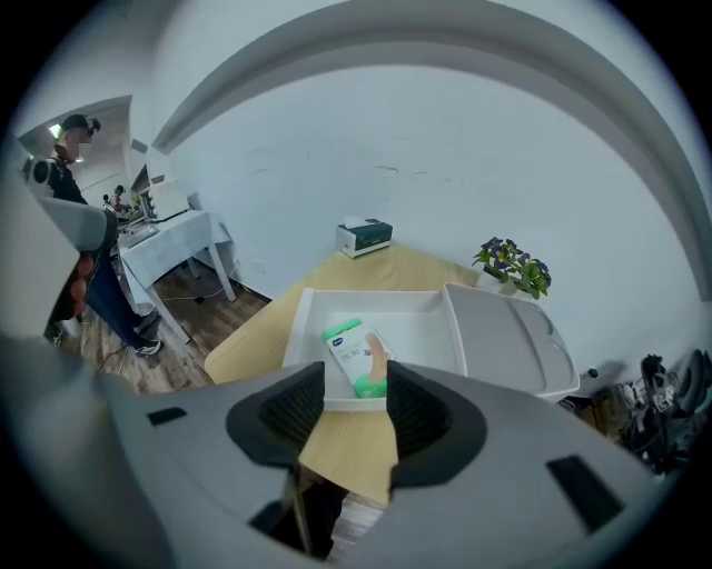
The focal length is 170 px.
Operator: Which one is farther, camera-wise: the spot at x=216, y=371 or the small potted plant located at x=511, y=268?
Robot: The small potted plant located at x=511, y=268 is the more distant one.
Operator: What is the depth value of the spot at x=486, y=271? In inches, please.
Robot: The camera is 14.1 in from the spot at x=486, y=271.
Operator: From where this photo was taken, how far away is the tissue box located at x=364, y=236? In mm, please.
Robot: Estimated at 450 mm.
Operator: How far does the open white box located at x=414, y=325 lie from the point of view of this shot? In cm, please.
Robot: The camera is 28.2 cm from the open white box located at x=414, y=325.
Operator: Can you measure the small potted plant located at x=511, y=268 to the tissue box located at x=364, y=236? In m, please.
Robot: ~0.384 m
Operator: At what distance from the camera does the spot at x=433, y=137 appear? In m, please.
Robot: Looks like 0.368 m.
